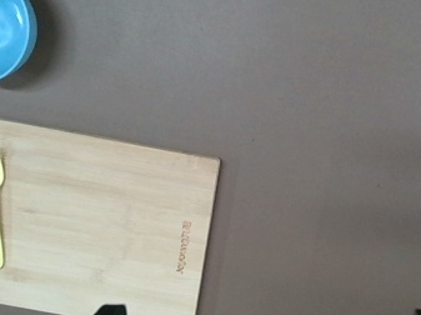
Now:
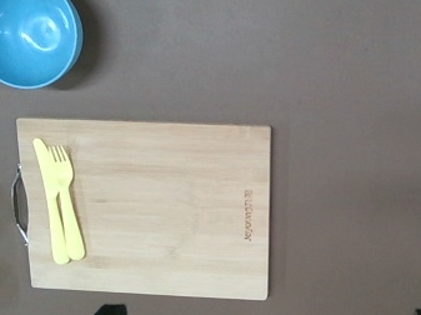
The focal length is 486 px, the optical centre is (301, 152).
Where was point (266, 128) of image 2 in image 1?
[215, 160]
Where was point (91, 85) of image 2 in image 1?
[38, 89]
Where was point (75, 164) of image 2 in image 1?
[7, 169]
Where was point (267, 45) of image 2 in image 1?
[229, 77]
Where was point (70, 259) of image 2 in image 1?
out of view
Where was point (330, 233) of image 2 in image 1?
[266, 276]
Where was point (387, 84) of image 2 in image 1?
[344, 134]
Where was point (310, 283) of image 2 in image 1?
out of view
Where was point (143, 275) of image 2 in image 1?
[62, 295]
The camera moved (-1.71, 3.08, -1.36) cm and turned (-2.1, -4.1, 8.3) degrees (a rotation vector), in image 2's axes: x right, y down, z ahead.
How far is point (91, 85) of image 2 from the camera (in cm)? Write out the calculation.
In image 1: (38, 89)
Lens distortion: small
With the camera's turn undone = (38, 89) rotated by (2.1, 4.1, -8.3) degrees = (73, 108)
Shift in y = 108 - 85 = 23 px
Pixels from centre = 108 - 152 = -44 px
Depth = (focal length × move down - pixels from centre × move ahead) / shift = (486 × 3.08 - (-44) × (-1.36)) / 23 = (1496.88 - 59.84) / 23 = 1437.04 / 23 = 62.5 cm
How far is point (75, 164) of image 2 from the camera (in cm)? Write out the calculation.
In image 1: (7, 169)
Lens distortion: small
With the camera's turn undone = (7, 169) rotated by (2.1, 4.1, -8.3) degrees = (57, 189)
Shift in y = 189 - 164 = 25 px
Pixels from centre = 189 - 152 = 37 px
Depth = (focal length × move down - pixels from centre × move ahead) / shift = (486 × 3.08 - 37 × (-1.36)) / 25 = (1496.88 - (-50.32)) / 25 = 1547.2 / 25 = 61.9 cm
